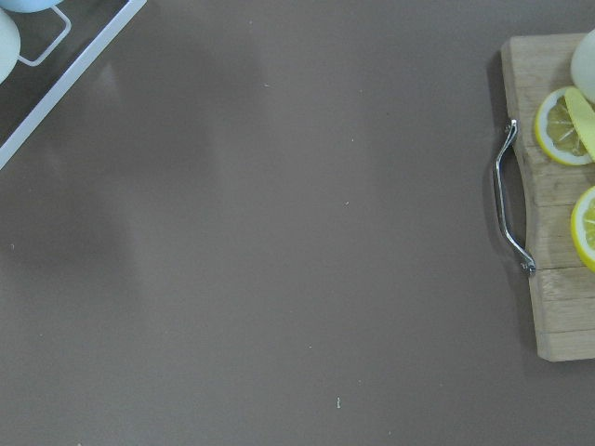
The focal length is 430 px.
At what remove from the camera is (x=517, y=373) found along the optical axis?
1.026ft

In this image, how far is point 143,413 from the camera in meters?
0.310

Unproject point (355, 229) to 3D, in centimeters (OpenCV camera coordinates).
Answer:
(4.3, 0.3, 32.3)

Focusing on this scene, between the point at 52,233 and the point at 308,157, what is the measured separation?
0.200 meters

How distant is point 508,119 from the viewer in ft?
1.078

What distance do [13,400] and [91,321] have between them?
3.11 inches

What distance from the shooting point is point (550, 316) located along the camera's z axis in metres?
0.303

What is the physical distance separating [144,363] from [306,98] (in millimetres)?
232

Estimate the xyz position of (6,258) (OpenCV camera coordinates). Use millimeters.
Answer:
(-218, 25, 321)

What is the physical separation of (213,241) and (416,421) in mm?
196

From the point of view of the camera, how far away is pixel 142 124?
33.2 centimetres

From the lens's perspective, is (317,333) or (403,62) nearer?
(317,333)

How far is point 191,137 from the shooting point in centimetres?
33.0

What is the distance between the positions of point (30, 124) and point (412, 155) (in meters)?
0.292

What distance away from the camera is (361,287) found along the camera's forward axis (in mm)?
319

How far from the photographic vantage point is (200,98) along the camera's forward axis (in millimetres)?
333

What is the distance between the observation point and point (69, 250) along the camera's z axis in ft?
1.056

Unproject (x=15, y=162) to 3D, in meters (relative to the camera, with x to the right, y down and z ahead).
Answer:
(-0.216, -0.048, 0.329)

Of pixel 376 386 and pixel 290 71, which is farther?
pixel 290 71

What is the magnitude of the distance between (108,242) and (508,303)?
29.9 centimetres
